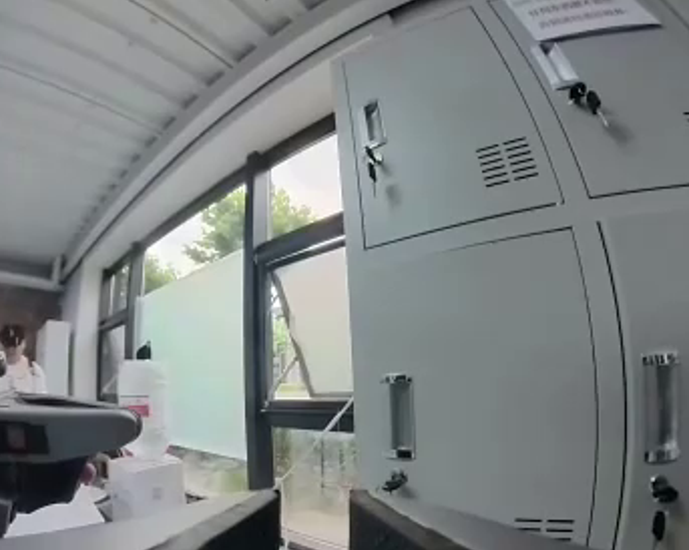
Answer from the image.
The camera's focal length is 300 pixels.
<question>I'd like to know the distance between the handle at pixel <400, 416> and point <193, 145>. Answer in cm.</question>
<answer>204.4</answer>
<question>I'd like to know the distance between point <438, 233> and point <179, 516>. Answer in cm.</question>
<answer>39.8</answer>
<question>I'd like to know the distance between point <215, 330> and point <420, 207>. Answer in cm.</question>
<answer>169.4</answer>
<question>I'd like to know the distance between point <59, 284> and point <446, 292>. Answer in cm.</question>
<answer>487.6</answer>
